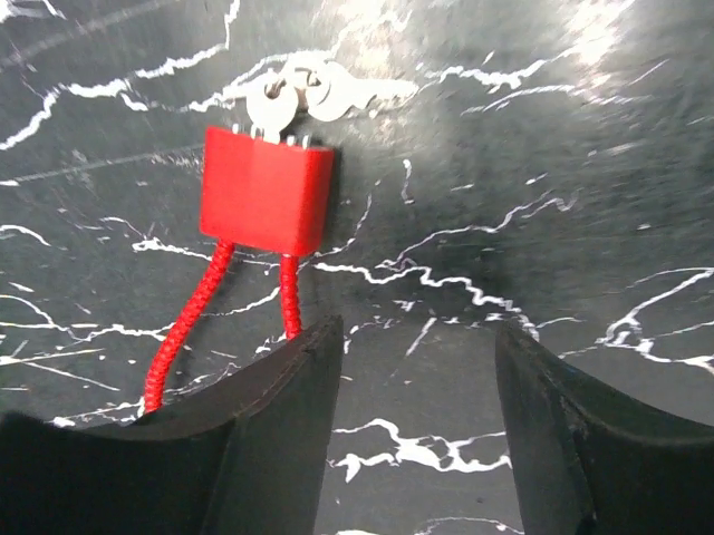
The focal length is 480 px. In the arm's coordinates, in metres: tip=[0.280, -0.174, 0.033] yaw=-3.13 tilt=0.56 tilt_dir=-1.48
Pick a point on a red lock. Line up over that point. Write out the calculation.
Red lock: pixel (267, 178)
Going straight down, the gripper lands at: (418, 313)
Offset right in the picture ≈ -0.040 m
Offset up in the picture ≈ 0.046 m
Picture right, in the arm's axes = (cos(yaw), sin(yaw)) = (cos(-3.13), sin(-3.13)) = (-1.000, -0.012)
Picture up, in the arm's axes = (-sin(yaw), cos(yaw)) = (0.012, -1.000)
Move = offset right * picture right + offset up * picture up = -0.040 * (-1.000, -0.012) + 0.046 * (0.012, -1.000) = (0.041, -0.046) m
New position = tip + move = (0.280, -0.174) + (0.041, -0.046) = (0.321, -0.220) m
Length of the move = sqrt(0.041^2 + (-0.046)^2) = 0.062 m
Already lined up (within 0.02 m)? 0.062 >= 0.02, so no
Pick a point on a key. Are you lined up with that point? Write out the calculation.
Key: pixel (351, 91)
Going straight down, the gripper lands at: (418, 313)
Offset right in the picture ≈ -0.020 m
Offset up in the picture ≈ 0.069 m
Picture right, in the arm's axes = (cos(yaw), sin(yaw)) = (cos(-3.13), sin(-3.13)) = (-1.000, -0.012)
Picture up, in the arm's axes = (-sin(yaw), cos(yaw)) = (0.012, -1.000)
Move = offset right * picture right + offset up * picture up = -0.020 * (-1.000, -0.012) + 0.069 * (0.012, -1.000) = (0.021, -0.069) m
New position = tip + move = (0.280, -0.174) + (0.021, -0.069) = (0.301, -0.243) m
Length of the move = sqrt(0.021^2 + (-0.069)^2) = 0.072 m
Lined up (within 0.02 m)? 0.072 >= 0.02, so no
